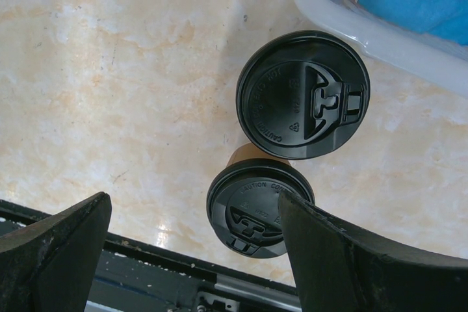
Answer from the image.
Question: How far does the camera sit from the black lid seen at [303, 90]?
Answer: I'd say 18.4 centimeters.

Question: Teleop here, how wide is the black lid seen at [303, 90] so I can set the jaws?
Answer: Probably around 8.5 centimeters.

